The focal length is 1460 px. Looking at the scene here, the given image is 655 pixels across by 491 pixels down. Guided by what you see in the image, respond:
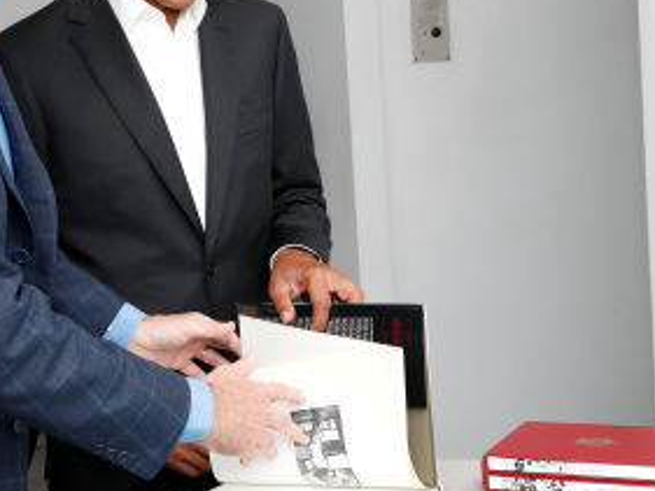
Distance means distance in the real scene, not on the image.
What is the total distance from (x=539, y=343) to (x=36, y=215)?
3015 millimetres

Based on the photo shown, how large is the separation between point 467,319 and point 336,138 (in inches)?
26.6

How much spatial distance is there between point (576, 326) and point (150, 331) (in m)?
2.74

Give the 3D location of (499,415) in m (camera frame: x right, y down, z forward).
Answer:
(0.52, 0.51, 4.56)

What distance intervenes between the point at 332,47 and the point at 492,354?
41.5 inches

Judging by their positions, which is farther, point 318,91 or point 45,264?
point 318,91

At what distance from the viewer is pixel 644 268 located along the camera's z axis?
453 cm

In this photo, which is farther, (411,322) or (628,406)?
(628,406)

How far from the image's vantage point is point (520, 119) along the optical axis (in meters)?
4.45

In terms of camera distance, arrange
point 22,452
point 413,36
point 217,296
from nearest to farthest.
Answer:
point 22,452 < point 217,296 < point 413,36

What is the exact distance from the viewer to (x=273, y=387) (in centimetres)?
178

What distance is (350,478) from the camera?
1863 millimetres

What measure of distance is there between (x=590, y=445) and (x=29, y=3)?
512cm

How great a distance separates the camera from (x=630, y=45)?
4.44 meters

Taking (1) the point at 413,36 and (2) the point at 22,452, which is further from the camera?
(1) the point at 413,36

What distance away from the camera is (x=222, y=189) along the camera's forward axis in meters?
2.33

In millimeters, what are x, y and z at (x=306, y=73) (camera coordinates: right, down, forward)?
(-66, -549, 4632)

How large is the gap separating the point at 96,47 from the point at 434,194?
2.23m

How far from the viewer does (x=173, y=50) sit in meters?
2.41

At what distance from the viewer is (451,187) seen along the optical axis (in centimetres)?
443

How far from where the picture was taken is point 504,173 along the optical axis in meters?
4.46

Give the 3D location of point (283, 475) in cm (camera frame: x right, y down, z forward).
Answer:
(-6, 29, 188)

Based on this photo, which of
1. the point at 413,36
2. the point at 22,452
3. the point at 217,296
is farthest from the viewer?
the point at 413,36
